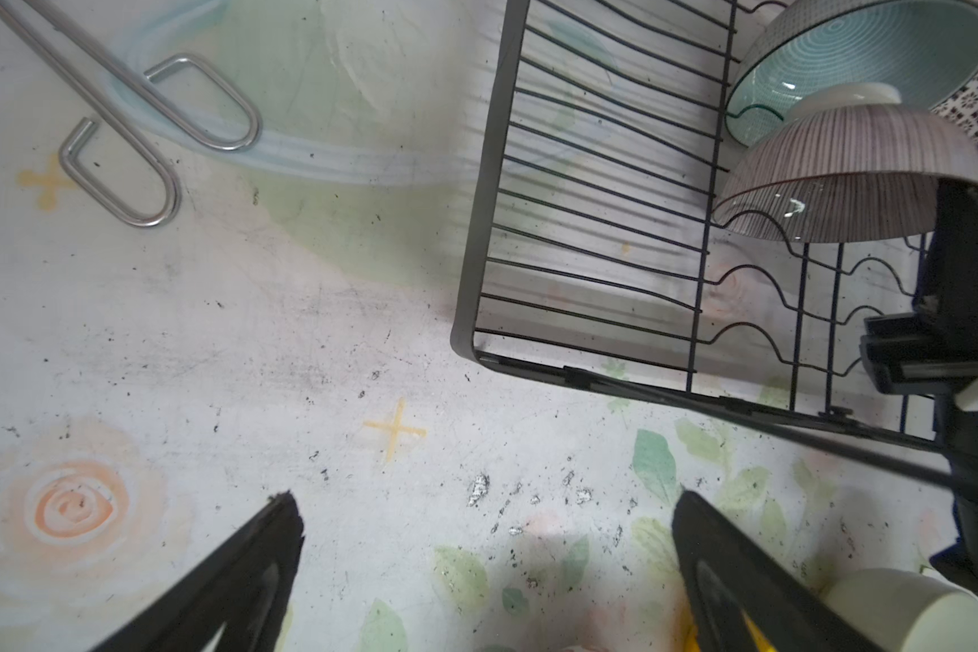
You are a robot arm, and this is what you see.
Question: is it lined up with the dish rack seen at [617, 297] within 4 cm or not
A) No
B) Yes
Answer: A) No

Question: What left-right and up-down translation of the end effector aligns it with the pale teal bowl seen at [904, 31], leaving depth alone?
A) right: 23.0 cm, down: 11.7 cm
B) right: 23.0 cm, up: 11.7 cm
C) left: 23.0 cm, up: 11.7 cm
D) left: 23.0 cm, down: 11.7 cm
Answer: B) right: 23.0 cm, up: 11.7 cm

Question: Tell me the distance from the viewpoint to the dish rack.
A) 11.6 cm
B) 17.0 cm
C) 24.9 cm
Answer: C) 24.9 cm

